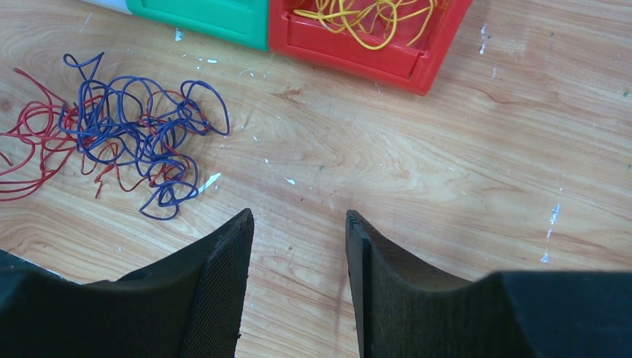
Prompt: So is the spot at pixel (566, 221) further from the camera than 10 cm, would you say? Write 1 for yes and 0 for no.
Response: 1

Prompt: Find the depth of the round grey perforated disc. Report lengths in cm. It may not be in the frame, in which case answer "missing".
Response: missing

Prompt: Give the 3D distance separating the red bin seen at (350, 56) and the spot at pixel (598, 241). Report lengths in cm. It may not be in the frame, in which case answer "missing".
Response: 21.4 cm

